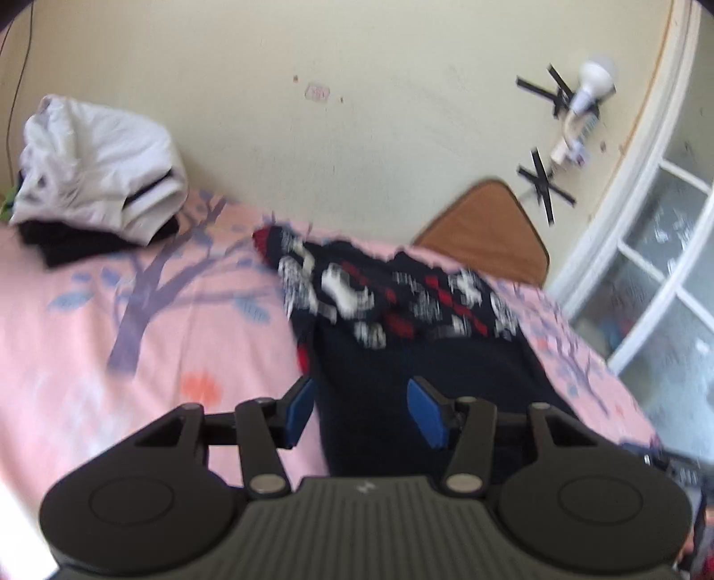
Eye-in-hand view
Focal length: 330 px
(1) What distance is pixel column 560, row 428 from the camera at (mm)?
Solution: 79mm
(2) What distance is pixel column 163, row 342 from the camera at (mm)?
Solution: 215mm
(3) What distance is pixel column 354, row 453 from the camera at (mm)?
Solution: 204mm
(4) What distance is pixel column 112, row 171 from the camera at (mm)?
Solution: 248mm
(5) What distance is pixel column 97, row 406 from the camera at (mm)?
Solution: 148mm
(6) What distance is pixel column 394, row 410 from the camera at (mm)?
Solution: 245mm
